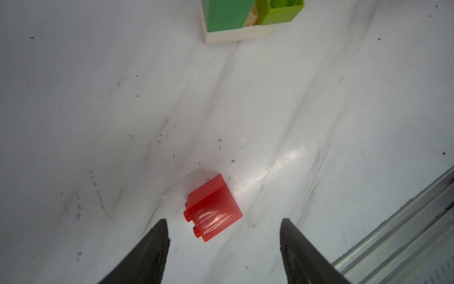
Operator: Trimming the picture strip by strip from its bottom, does the cream brick at pixel [235, 37] survive longer than the red brick at pixel [212, 208]?
Robot: Yes.
Operator: With y measured downward from the top of the image, whose center has the lower y number, the red brick at pixel [212, 208] or the cream brick at pixel [235, 37]?
Robot: The cream brick.
